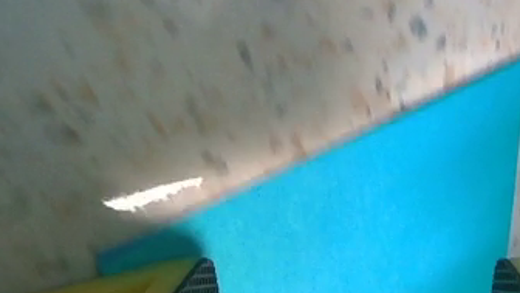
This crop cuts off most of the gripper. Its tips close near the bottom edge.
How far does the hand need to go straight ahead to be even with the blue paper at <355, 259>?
0.019 m
